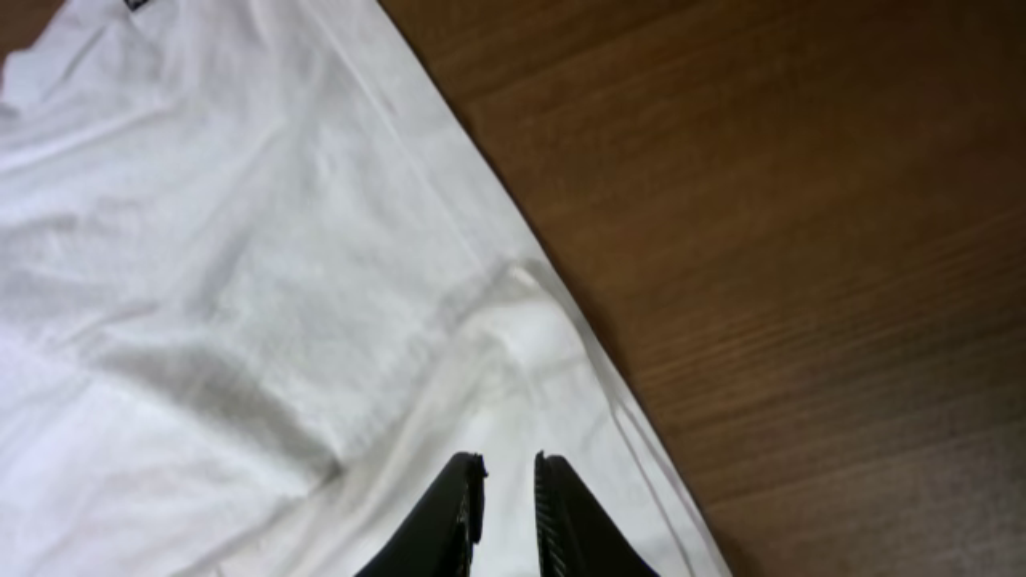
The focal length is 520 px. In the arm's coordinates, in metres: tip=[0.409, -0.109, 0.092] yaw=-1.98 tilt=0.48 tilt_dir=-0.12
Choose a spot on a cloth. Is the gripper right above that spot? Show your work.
Cloth: pixel (294, 326)
Spot straight below the gripper: (550, 388)
Error right in the picture ≈ -0.105 m
Error up in the picture ≈ 0.022 m
Picture right, in the arm's axes = (cos(yaw), sin(yaw)) = (cos(-1.98), sin(-1.98)) = (-0.398, -0.917)
Picture up, in the arm's axes = (-sin(yaw), cos(yaw)) = (0.917, -0.398)
Move = error right × picture right + error up × picture up = -0.105 × (-0.398, -0.917) + 0.022 × (0.917, -0.398) = (0.062, 0.088) m
Target = tip + move = (0.409, -0.109) + (0.062, 0.088) = (0.471, -0.021) m
Distance to move = √(0.062² + 0.088²) = 0.108 m
Lined up (within 0.02 m)? 0.108 ≥ 0.02, so no
